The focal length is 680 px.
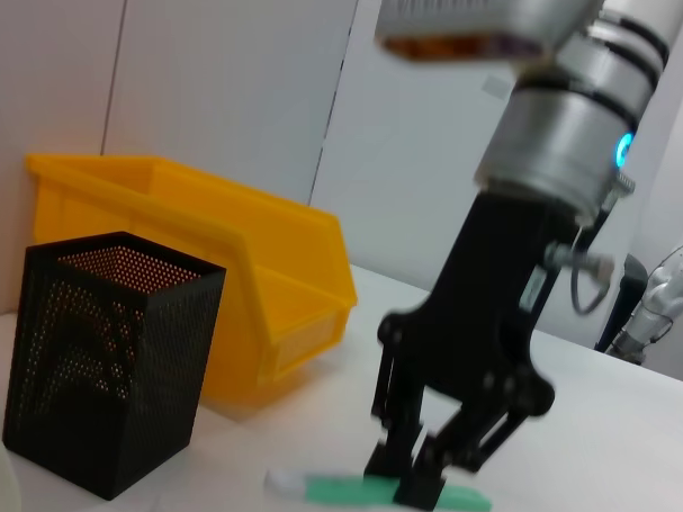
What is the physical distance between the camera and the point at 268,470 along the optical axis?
1.310 ft

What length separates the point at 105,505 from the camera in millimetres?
337

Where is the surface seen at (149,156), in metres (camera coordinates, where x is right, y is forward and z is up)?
(-0.168, 0.600, 0.087)

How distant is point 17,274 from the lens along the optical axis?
1.692 ft

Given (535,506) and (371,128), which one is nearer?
(535,506)

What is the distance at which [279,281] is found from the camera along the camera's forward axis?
55.7 centimetres

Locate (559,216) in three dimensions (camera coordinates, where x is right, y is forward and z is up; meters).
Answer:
(0.093, 0.293, 0.017)

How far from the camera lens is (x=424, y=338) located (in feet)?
0.994

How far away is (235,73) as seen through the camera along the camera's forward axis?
0.684 m

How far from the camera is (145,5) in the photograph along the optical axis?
1.777 ft

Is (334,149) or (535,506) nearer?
(535,506)

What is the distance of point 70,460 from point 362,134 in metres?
0.638

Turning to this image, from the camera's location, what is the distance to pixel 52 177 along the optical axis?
1.585 ft

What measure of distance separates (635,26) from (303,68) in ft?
1.831

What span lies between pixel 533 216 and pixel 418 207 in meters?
0.608

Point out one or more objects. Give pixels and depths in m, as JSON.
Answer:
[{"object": "pen holder", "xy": [110, 366], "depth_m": 0.327}]

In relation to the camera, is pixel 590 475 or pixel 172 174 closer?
pixel 590 475

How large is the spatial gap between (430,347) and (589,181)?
97mm
